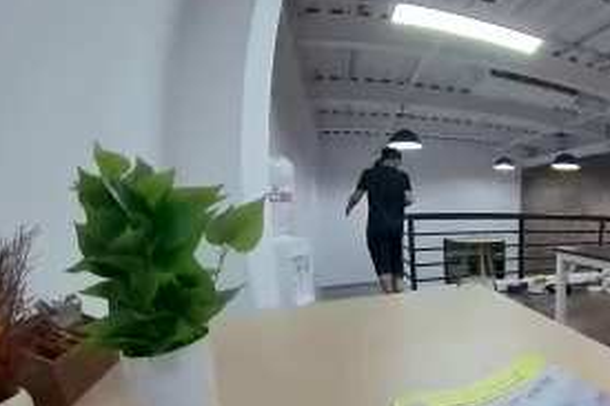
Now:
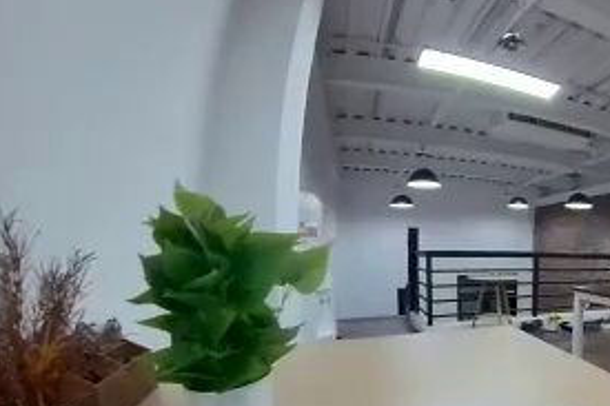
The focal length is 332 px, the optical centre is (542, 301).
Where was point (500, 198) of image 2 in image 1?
[485, 159]
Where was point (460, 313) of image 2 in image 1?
[447, 277]
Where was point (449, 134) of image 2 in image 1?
[429, 93]
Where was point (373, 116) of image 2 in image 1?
[350, 76]
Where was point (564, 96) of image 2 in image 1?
[549, 52]
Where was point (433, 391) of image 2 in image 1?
[386, 352]
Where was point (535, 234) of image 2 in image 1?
[522, 195]
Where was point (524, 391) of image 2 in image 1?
[481, 351]
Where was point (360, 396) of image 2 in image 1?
[311, 358]
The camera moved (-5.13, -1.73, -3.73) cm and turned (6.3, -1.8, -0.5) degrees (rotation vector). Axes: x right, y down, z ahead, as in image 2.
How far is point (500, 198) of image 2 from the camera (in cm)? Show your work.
Match in image 1: (485, 159)
Lens distortion: too large to triangulate
Estimated depth ≈ 557.6 cm
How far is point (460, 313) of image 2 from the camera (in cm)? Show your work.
Match in image 1: (447, 277)
Lens distortion: small
Without the rotation = (447, 277) rotated by (-6.3, 1.8, 0.5) degrees = (458, 313)
Disparity in x = 458 − 460 = -2 px, too small to triangulate
Estimated depth ≈ 402.1 cm
